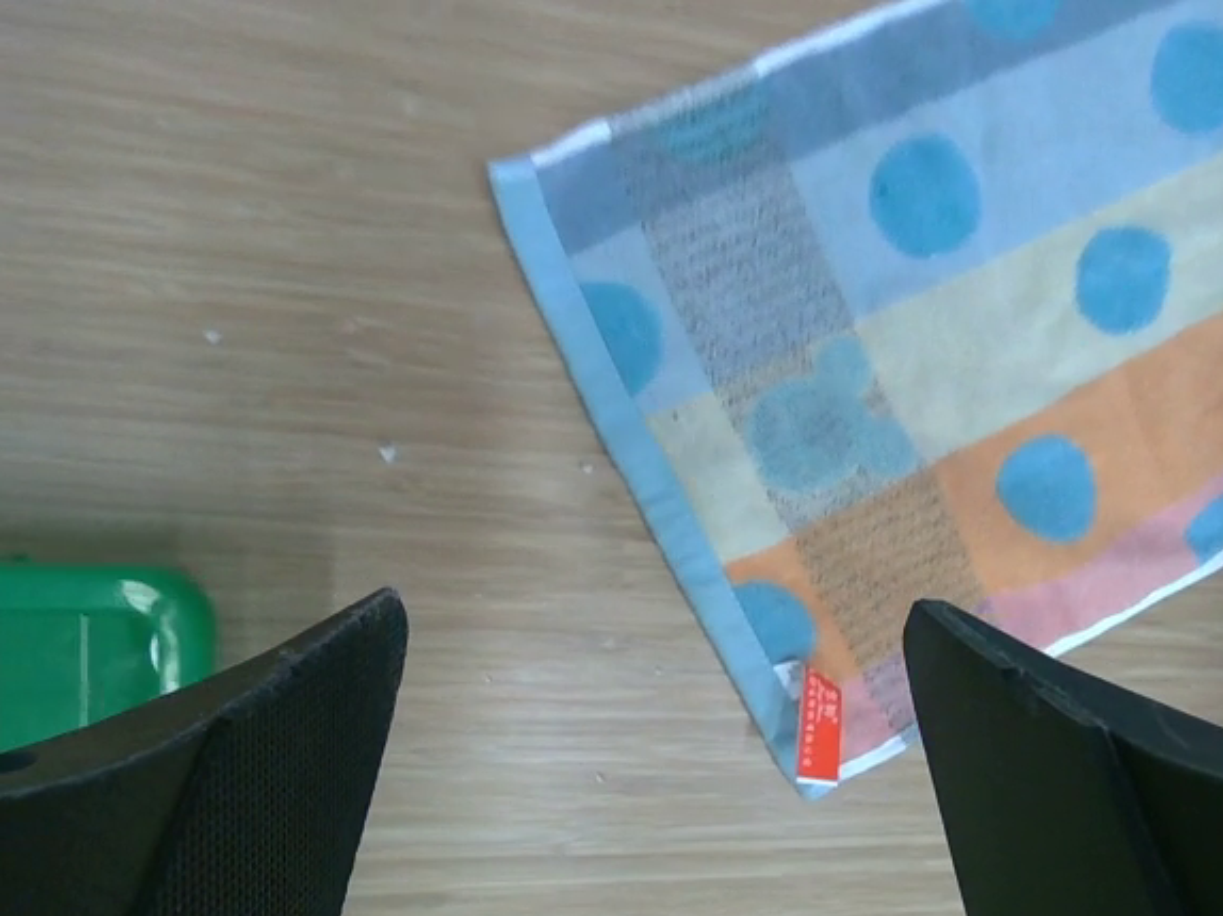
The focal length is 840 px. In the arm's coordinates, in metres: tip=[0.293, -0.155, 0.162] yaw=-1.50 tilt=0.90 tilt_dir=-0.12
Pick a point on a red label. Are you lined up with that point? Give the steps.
Red label: pixel (819, 714)
Going straight down, the gripper lands at: (568, 570)
Offset right in the picture ≈ 0.087 m
Offset up in the picture ≈ -0.051 m
Picture right, in the arm's axes = (cos(yaw), sin(yaw)) = (cos(-1.50), sin(-1.50)) = (0.071, -0.997)
Picture up, in the arm's axes = (-sin(yaw), cos(yaw)) = (0.997, 0.071)
Move = offset right × picture right + offset up × picture up = 0.087 × (0.071, -0.997) + (-0.051) × (0.997, 0.071) = (-0.045, -0.090) m
Target = tip + move = (0.293, -0.155) + (-0.045, -0.090) = (0.248, -0.245) m
Distance to move = √((-0.045)² + (-0.090)²) = 0.101 m
Lined up (within 0.02 m)? 0.101 ≥ 0.02, so no
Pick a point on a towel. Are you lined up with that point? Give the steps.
Towel: pixel (961, 303)
Going straight down, the gripper lands at: (568, 570)
Offset right in the picture ≈ 0.147 m
Offset up in the picture ≈ 0.100 m
Picture right, in the arm's axes = (cos(yaw), sin(yaw)) = (cos(-1.50), sin(-1.50)) = (0.071, -0.997)
Picture up, in the arm's axes = (-sin(yaw), cos(yaw)) = (0.997, 0.071)
Move = offset right × picture right + offset up × picture up = 0.147 × (0.071, -0.997) + 0.100 × (0.997, 0.071) = (0.110, -0.139) m
Target = tip + move = (0.293, -0.155) + (0.110, -0.139) = (0.403, -0.294) m
Distance to move = √(0.110² + (-0.139)²) = 0.177 m
Lined up (within 0.02 m)? 0.177 ≥ 0.02, so no
